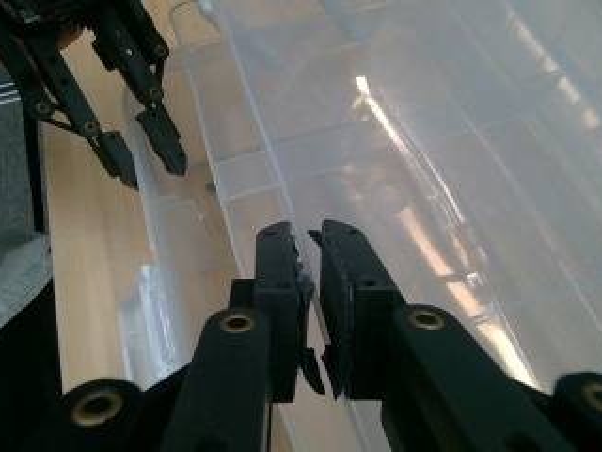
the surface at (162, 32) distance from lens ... 15.6 inches
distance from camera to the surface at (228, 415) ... 2.0 inches
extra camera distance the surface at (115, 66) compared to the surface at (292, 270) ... 5.2 inches
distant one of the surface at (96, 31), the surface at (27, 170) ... The surface at (27, 170)
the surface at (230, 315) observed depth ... 2.8 inches
